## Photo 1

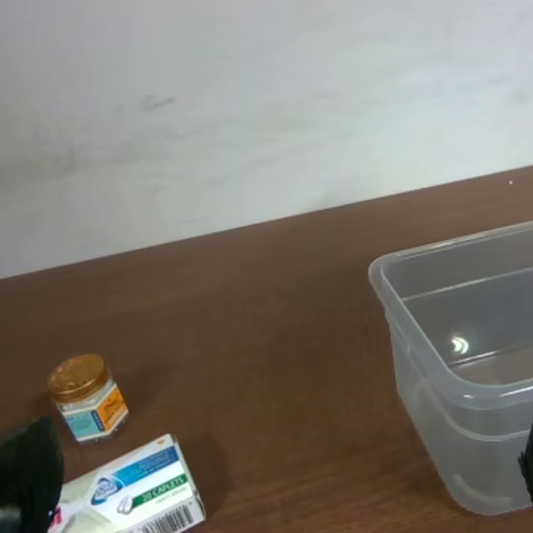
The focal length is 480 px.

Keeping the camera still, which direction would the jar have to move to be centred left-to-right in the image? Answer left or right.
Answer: Right.
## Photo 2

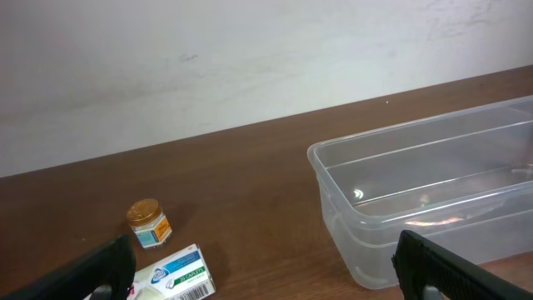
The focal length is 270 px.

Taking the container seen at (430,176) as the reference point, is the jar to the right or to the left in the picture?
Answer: Left.
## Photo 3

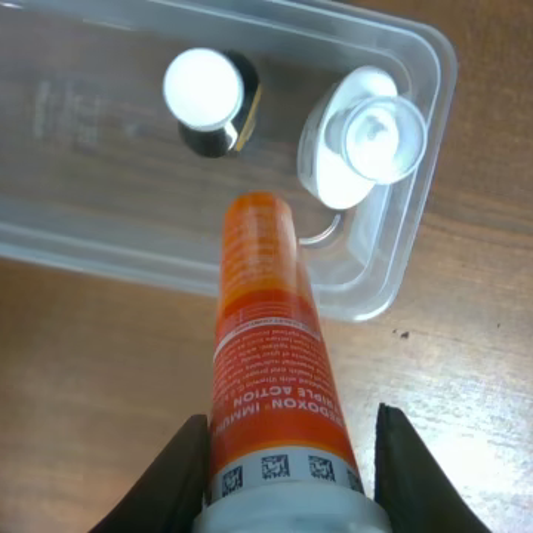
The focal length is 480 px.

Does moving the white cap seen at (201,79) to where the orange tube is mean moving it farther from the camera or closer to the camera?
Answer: Closer.
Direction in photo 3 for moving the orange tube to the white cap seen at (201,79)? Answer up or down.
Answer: Up.
